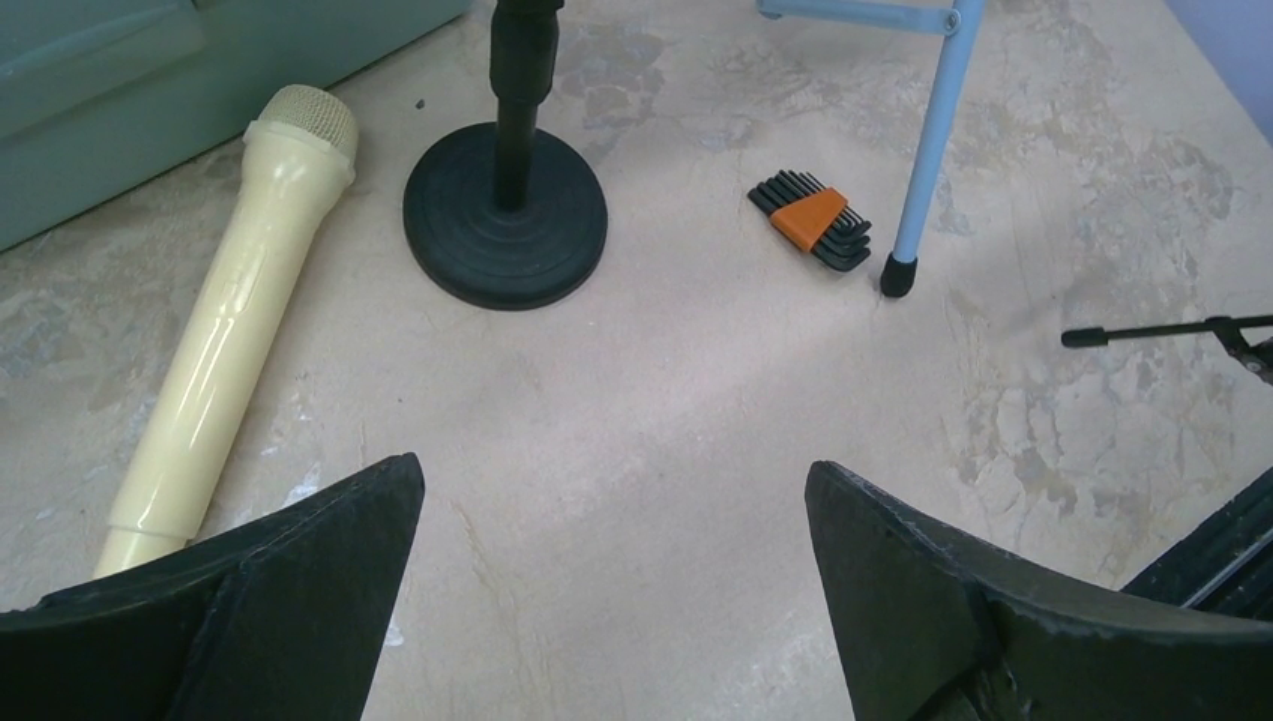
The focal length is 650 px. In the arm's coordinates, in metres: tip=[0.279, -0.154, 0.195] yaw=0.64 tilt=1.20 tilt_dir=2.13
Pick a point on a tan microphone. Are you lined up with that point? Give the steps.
Tan microphone: at (225, 361)
Going straight down, the gripper lands at: (548, 539)
Gap right in the image ~ -0.146 m
Gap up in the image ~ 0.067 m
Image right, in the arm's axes = (cos(yaw), sin(yaw)) = (cos(0.64), sin(0.64)) = (0.802, 0.597)
Image up, in the arm's axes = (-sin(yaw), cos(yaw)) = (-0.597, 0.802)
Move = gap right * image right + gap up * image up = -0.146 * (0.802, 0.597) + 0.067 * (-0.597, 0.802) = (-0.157, -0.033) m
Target = tip + move = (0.279, -0.154) + (-0.157, -0.033) = (0.122, -0.187) m
Length of the move = sqrt((-0.157)**2 + (-0.033)**2) = 0.160 m
Lined up (within 0.02 m)? 0.160 >= 0.02, so no
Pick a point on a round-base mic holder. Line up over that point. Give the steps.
Round-base mic holder: at (505, 215)
Going straight down, the gripper lands at: (548, 539)
Gap right in the image ~ -0.034 m
Gap up in the image ~ 0.161 m
Image right, in the arm's axes = (cos(yaw), sin(yaw)) = (cos(0.64), sin(0.64)) = (0.802, 0.597)
Image up, in the arm's axes = (-sin(yaw), cos(yaw)) = (-0.597, 0.802)
Move = gap right * image right + gap up * image up = -0.034 * (0.802, 0.597) + 0.161 * (-0.597, 0.802) = (-0.123, 0.109) m
Target = tip + move = (0.279, -0.154) + (-0.123, 0.109) = (0.156, -0.045) m
Length of the move = sqrt((-0.123)**2 + 0.109**2) = 0.164 m
Already lined up (within 0.02 m)? 0.164 >= 0.02, so no
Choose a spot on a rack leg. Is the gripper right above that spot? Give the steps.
Rack leg: at (926, 150)
Going straight down, the gripper lands at: (548, 539)
Gap right in the image ~ 0.180 m
Gap up in the image ~ 0.195 m
Image right, in the arm's axes = (cos(yaw), sin(yaw)) = (cos(0.64), sin(0.64)) = (0.802, 0.597)
Image up, in the arm's axes = (-sin(yaw), cos(yaw)) = (-0.597, 0.802)
Move = gap right * image right + gap up * image up = 0.180 * (0.802, 0.597) + 0.195 * (-0.597, 0.802) = (0.028, 0.264) m
Target = tip + move = (0.279, -0.154) + (0.028, 0.264) = (0.307, 0.110) m
Length of the move = sqrt(0.028**2 + 0.264**2) = 0.265 m
Lined up (within 0.02 m)? 0.265 >= 0.02, so no
